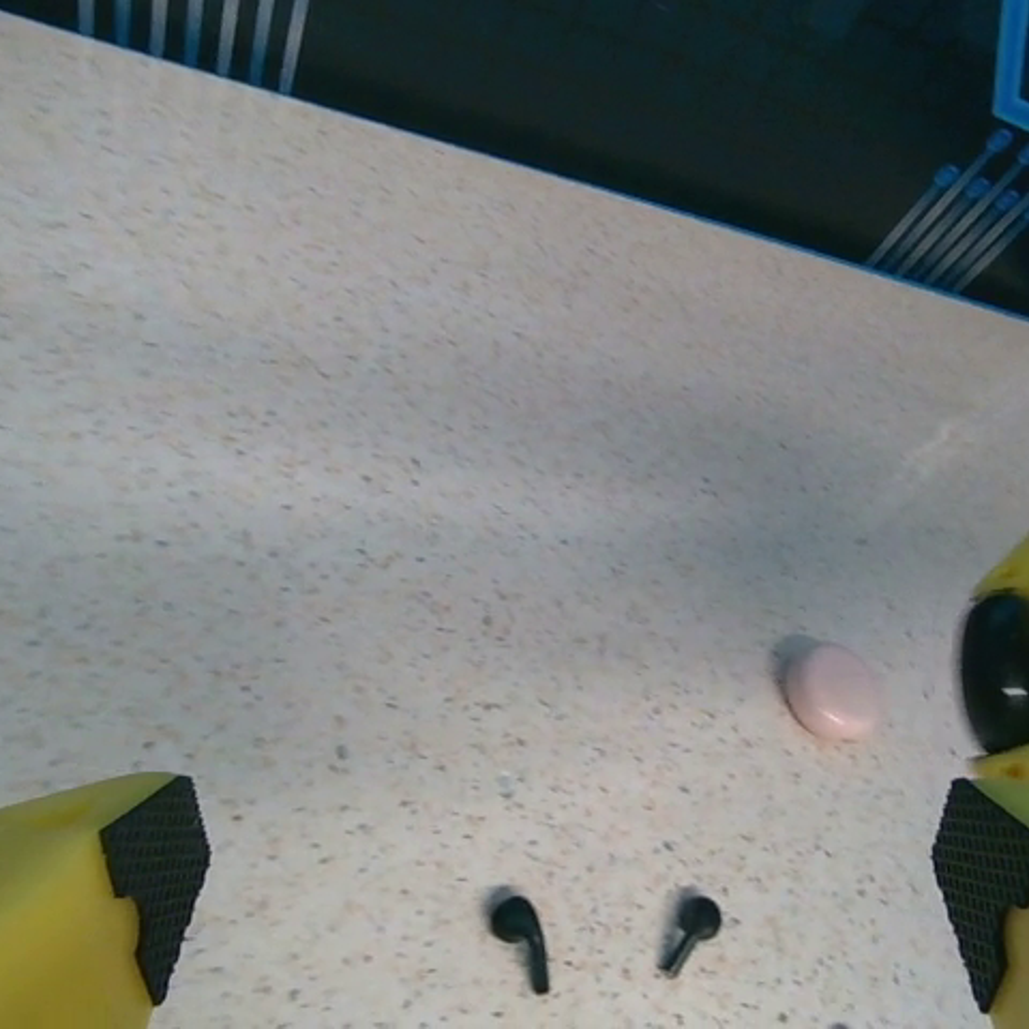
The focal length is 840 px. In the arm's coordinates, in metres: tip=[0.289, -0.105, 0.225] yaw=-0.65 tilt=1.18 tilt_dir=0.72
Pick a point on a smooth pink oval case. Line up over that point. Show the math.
Smooth pink oval case: pixel (832, 691)
Where the gripper would land: (260, 1028)
Offset right in the image: about 0.229 m
Offset up in the image: about 0.150 m
Image right, in the arm's axes = (cos(yaw), sin(yaw)) = (cos(-0.65), sin(-0.65)) = (0.796, -0.605)
Image up, in the arm's axes = (-sin(yaw), cos(yaw)) = (0.605, 0.796)
Move = offset right * image right + offset up * image up = 0.229 * (0.796, -0.605) + 0.150 * (0.605, 0.796) = (0.273, -0.019) m
New position = tip + move = (0.289, -0.105) + (0.273, -0.019) = (0.562, -0.124) m
Distance to move = sqrt(0.273^2 + (-0.019)^2) = 0.274 m
Lined up before the move (within 0.02 m)? 0.274 >= 0.02, so no
